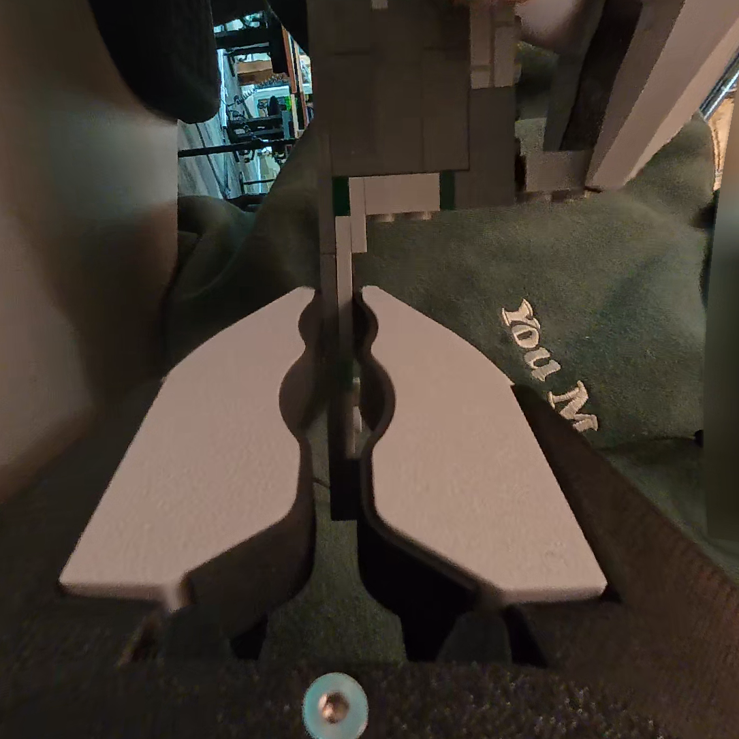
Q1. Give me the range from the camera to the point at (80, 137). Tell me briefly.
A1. Close to 16.4 cm.

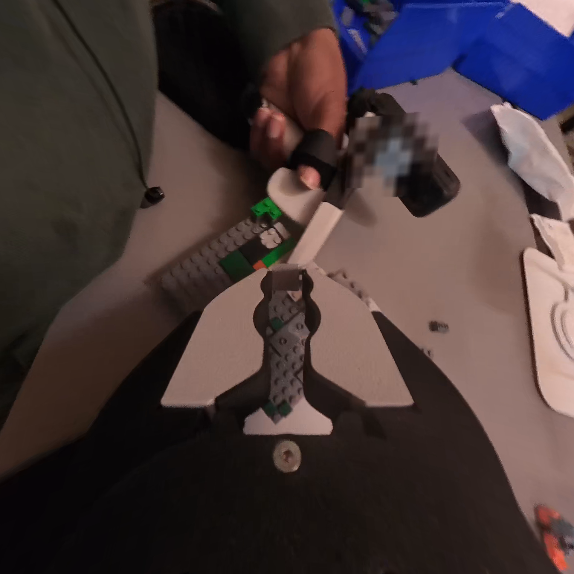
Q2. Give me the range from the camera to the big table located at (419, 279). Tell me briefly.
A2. Close to 27.9 cm.

